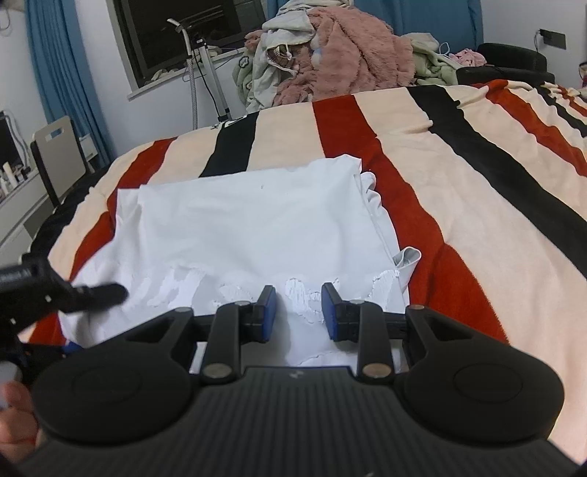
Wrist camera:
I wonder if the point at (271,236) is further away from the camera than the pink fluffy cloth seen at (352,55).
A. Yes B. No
B
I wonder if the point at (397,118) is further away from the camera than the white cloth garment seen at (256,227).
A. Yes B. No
A
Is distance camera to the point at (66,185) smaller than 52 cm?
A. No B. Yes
A
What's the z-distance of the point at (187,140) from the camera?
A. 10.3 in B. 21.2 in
B
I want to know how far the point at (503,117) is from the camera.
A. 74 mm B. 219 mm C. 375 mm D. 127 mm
C
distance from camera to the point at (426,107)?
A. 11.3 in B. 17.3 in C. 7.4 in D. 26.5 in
B
